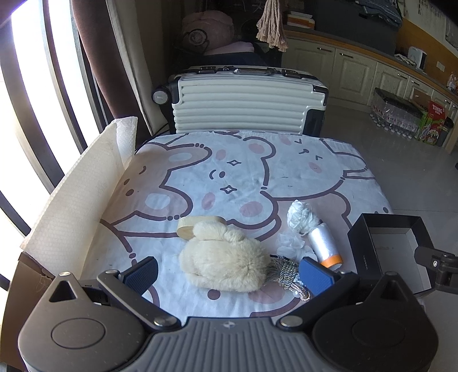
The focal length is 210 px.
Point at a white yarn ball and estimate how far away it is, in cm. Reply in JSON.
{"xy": [302, 215], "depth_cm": 37.3}
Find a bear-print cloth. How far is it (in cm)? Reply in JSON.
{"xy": [243, 177], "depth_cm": 50.8}
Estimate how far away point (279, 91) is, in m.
0.541
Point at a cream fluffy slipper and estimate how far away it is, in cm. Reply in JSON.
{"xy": [223, 259], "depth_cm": 29.2}
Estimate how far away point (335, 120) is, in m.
1.137
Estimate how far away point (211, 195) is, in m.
0.473
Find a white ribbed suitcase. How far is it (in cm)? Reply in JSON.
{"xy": [246, 100], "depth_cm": 56.9}
